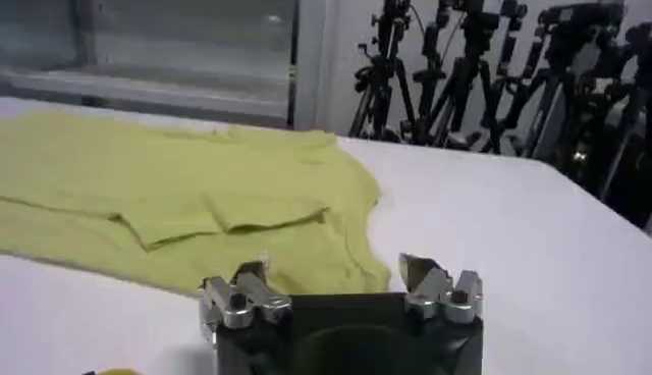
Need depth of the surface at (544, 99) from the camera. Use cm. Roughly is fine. It's about 103 centimeters away.
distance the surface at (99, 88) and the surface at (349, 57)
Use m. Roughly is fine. roughly 0.91 meters
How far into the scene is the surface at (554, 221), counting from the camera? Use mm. 363 millimeters or so.
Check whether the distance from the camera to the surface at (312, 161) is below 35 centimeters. No.
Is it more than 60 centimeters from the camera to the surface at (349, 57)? Yes.
